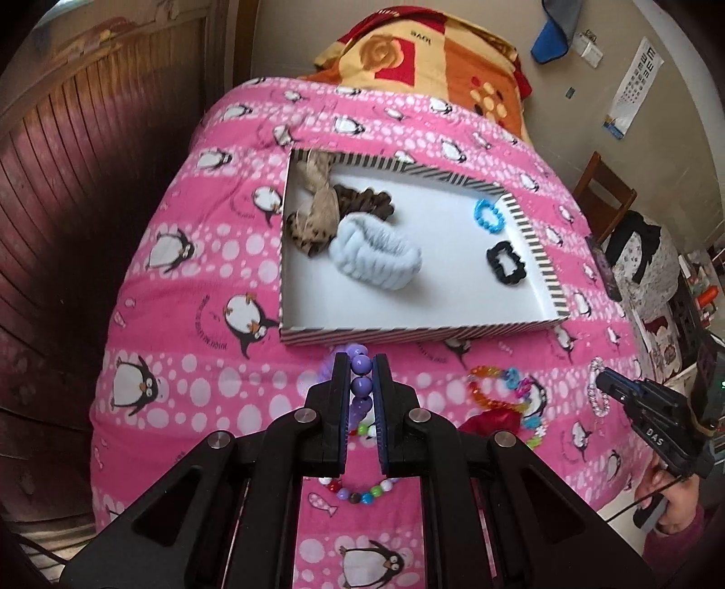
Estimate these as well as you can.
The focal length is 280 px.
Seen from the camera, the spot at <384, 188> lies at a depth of 13.5 in.
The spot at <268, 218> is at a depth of 10.9 in.
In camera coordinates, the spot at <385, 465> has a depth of 2.5 in.
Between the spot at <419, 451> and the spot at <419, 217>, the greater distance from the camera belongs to the spot at <419, 217>.
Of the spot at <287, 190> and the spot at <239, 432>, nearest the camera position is the spot at <239, 432>.
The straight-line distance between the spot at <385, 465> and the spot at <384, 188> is 13.3 in.
